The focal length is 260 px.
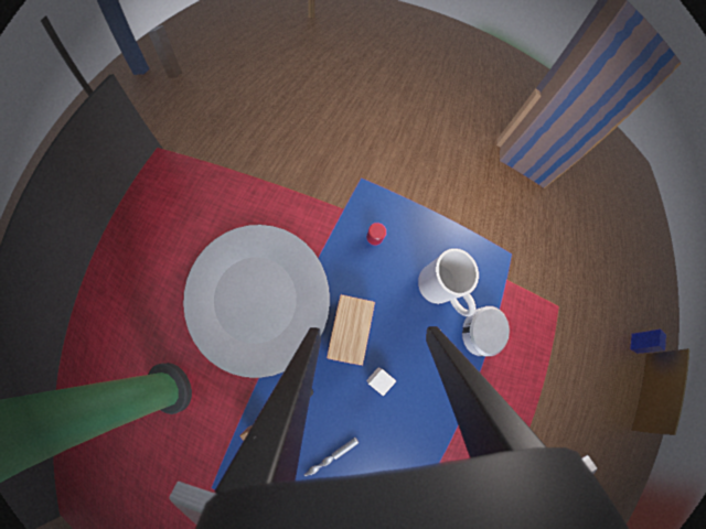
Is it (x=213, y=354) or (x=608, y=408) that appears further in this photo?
(x=608, y=408)

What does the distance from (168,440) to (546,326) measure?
0.774 meters

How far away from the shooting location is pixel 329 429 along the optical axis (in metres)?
0.355

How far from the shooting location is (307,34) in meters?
1.869

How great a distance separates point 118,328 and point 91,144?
1.208 ft

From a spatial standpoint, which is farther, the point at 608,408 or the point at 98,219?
the point at 608,408

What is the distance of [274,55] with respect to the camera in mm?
1718

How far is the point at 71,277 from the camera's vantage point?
1.078 feet

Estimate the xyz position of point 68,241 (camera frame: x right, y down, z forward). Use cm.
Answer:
(-58.2, -4.6, 30.5)

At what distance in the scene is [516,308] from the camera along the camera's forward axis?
0.440 meters

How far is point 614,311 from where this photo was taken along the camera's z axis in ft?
4.429

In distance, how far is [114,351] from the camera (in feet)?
1.118

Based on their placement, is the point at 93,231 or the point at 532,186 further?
the point at 532,186

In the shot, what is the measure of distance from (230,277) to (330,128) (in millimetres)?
1396

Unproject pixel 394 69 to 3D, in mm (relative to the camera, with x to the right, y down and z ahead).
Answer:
(348, -1637, 1758)

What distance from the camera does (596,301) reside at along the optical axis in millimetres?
1350

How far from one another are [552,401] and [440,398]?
145.8 centimetres
